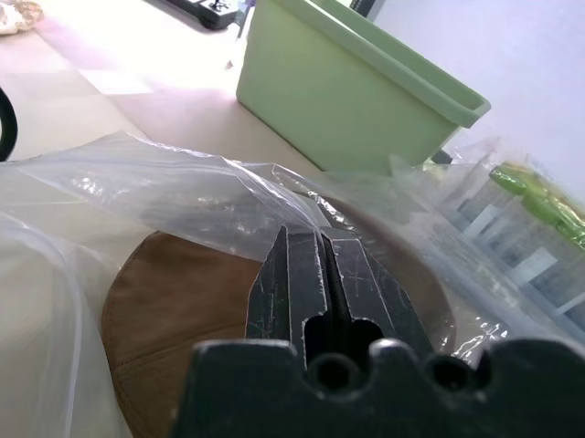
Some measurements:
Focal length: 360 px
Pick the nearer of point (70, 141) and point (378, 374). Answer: point (378, 374)
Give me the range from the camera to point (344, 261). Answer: 0.078 meters
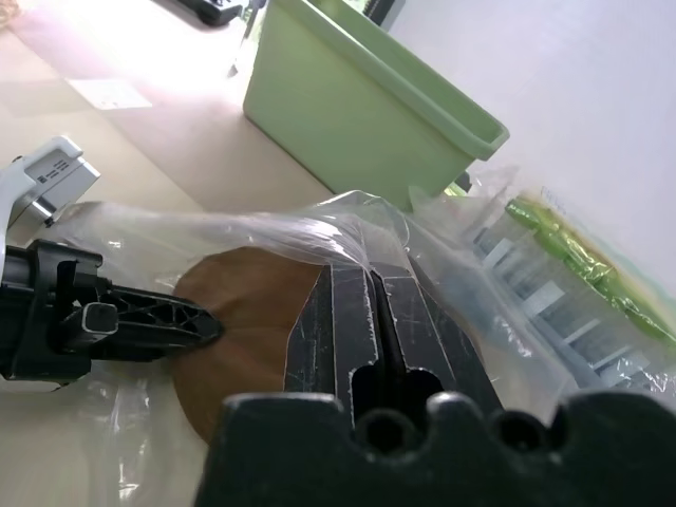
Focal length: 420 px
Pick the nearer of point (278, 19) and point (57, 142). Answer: point (57, 142)
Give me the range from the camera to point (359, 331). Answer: 0.068 meters
